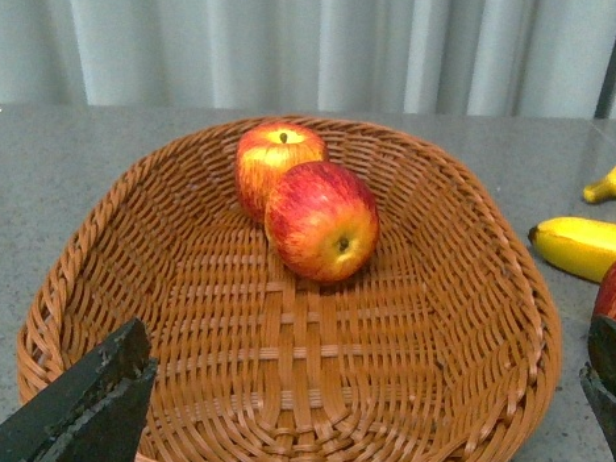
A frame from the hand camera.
TCP to the apple basket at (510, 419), side/vertical/depth components? A rough figure will do. Answer in a sentence. Shift 60 millimeters right, 83 millimeters down and 44 millimeters forward.
